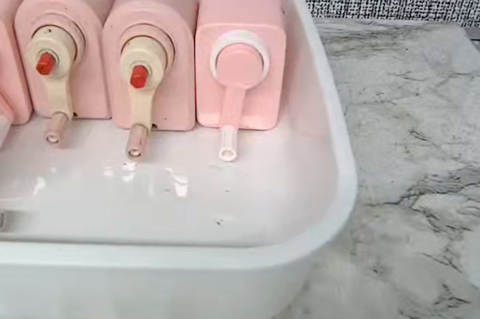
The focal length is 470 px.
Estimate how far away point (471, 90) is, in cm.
36.8
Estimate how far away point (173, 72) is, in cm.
28.1
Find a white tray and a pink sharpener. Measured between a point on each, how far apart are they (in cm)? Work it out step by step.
White tray: pixel (184, 219), depth: about 26.3 cm
Pink sharpener: pixel (240, 22), depth: about 27.0 cm
Difference in the image plane: about 10.9 cm
Depth difference = 27.0 - 26.3 = 0.7 cm
Total distance = sqrt(difference in the image plane^2 + depth difference^2) = sqrt(10.9^2 + 0.7^2) = 10.9 cm
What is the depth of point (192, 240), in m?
0.253
